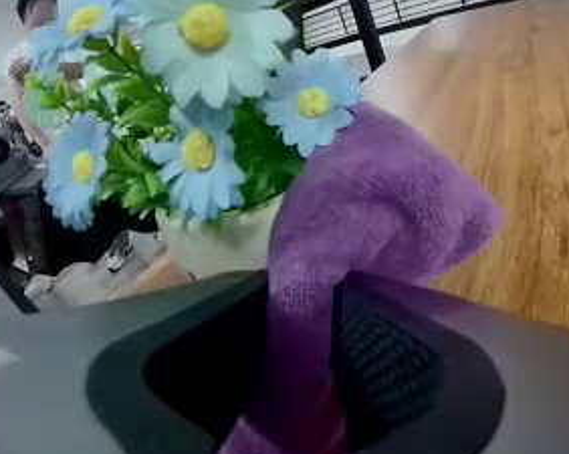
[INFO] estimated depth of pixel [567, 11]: 32.1cm
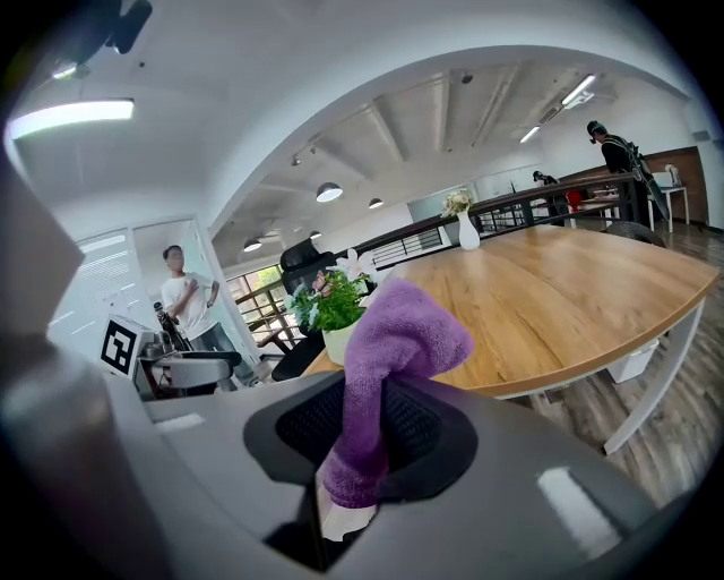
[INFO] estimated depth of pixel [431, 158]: 492.7cm
